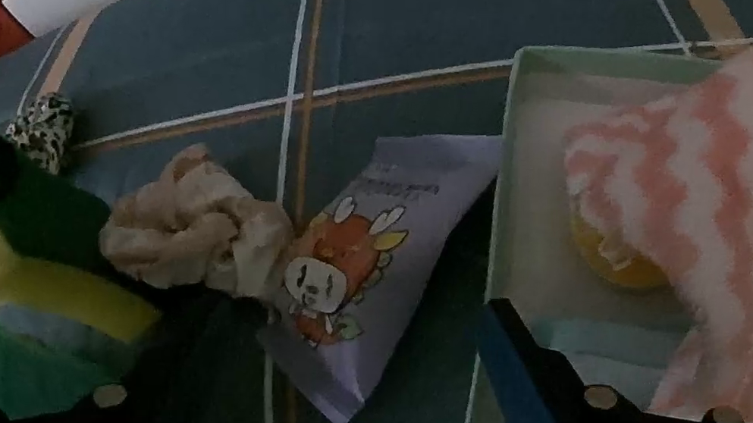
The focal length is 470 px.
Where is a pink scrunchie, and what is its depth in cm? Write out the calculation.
Pixel: (199, 223)
Edge pixels: (176, 286), (231, 176)
Size in pixels = sqrt((231 - 176)**2 + (286 - 176)**2) = 123 px
Actual size ~ 4.6 cm
Depth = focal length * actual size / size in pixels = 470 * 4.6 / 123 = 17.6 cm
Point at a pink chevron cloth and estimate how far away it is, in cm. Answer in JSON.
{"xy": [722, 192], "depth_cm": 7.5}
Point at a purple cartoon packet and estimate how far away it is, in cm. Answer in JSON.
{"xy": [350, 253], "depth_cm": 13.9}
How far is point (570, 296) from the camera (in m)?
0.143
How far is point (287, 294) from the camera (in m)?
0.152
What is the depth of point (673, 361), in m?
0.099
